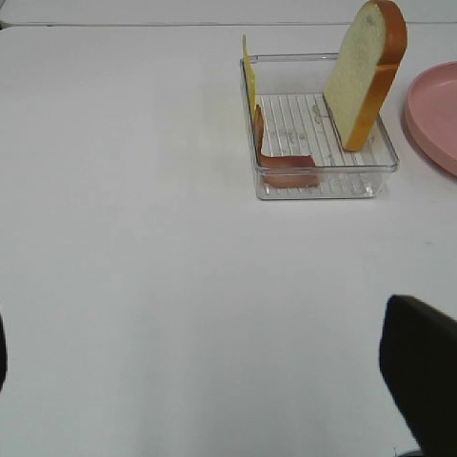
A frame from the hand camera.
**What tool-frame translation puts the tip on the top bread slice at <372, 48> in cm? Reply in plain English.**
Move the gripper 17.7 cm to the right, 5.4 cm up and 37.3 cm forward.

